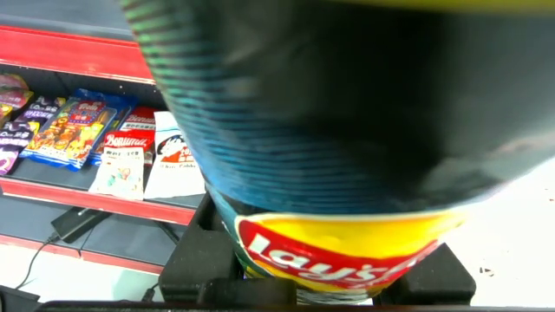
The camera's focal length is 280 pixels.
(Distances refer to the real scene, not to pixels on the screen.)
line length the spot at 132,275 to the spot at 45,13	90.1 cm
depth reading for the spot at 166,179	64.2 cm
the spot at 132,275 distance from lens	97.6 cm
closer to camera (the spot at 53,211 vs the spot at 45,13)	The spot at 45,13
